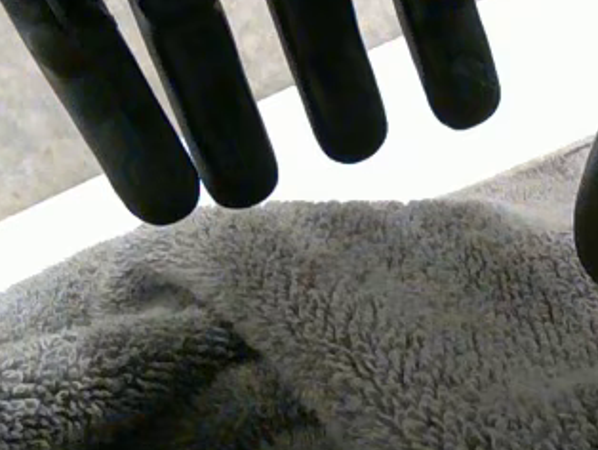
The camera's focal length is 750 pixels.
Is pixel x=12, y=44 out past 100 centimetres from the camera?
A) Yes B) No

B)

Is pixel x=240, y=29 out past 40 centimetres from the camera?
A) No B) Yes

B)

Is pixel x=8, y=231 out past 40 centimetres from the camera?
A) Yes B) No

A)

Is pixel x=398, y=42 out past 130 centimetres from the camera?
A) No B) Yes

A)

Is pixel x=267, y=71 out past 30 centimetres from the camera?
A) No B) Yes

B)

Is pixel x=273, y=60 out past 200 centimetres from the camera?
A) No B) Yes

A)

Depth estimate for pixel x=48, y=109, please.
A) 43.0 centimetres B) 67.7 centimetres

B)

